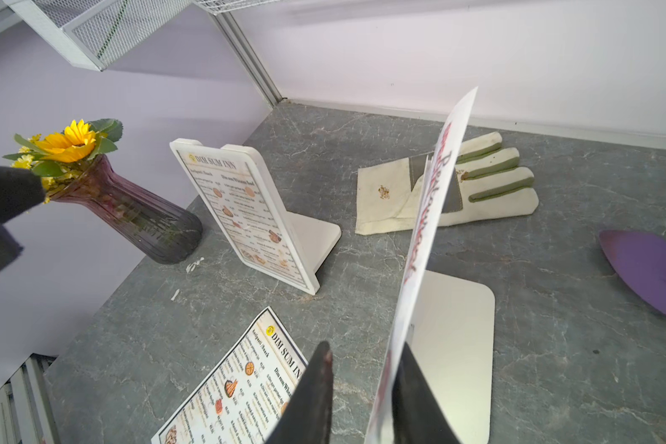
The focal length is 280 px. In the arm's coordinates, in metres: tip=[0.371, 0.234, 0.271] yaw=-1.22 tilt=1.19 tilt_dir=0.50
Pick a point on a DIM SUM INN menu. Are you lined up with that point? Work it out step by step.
DIM SUM INN menu: at (223, 423)
Spot straight below the gripper: (448, 422)
Error right in the picture ≈ -0.271 m
Error up in the picture ≈ 0.001 m
Picture right, in the arm's axes = (cos(yaw), sin(yaw)) = (cos(-1.22), sin(-1.22)) = (0.344, -0.939)
Picture up, in the arm's axes = (-sin(yaw), cos(yaw)) = (0.939, 0.344)
Move = error right · picture right + error up · picture up = -0.271 · (0.344, -0.939) + 0.001 · (0.939, 0.344) = (-0.092, 0.255) m
Target = tip + move = (0.371, 0.234) + (-0.092, 0.255) = (0.279, 0.489) m
Distance to move = √((-0.092)² + 0.255²) = 0.271 m
Lined up (within 0.02 m)? 0.271 ≥ 0.02, so no
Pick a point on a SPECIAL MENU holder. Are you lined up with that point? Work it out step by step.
SPECIAL MENU holder: at (282, 242)
Spot straight below the gripper: (448, 422)
Error right in the picture ≈ -0.163 m
Error up in the picture ≈ 0.166 m
Picture right, in the arm's axes = (cos(yaw), sin(yaw)) = (cos(-1.22), sin(-1.22)) = (0.344, -0.939)
Picture up, in the arm's axes = (-sin(yaw), cos(yaw)) = (0.939, 0.344)
Move = error right · picture right + error up · picture up = -0.163 · (0.344, -0.939) + 0.166 · (0.939, 0.344) = (0.100, 0.210) m
Target = tip + move = (0.371, 0.234) + (0.100, 0.210) = (0.471, 0.444) m
Distance to move = √(0.100² + 0.210²) = 0.233 m
Lined up (within 0.02 m)? 0.233 ≥ 0.02, so no
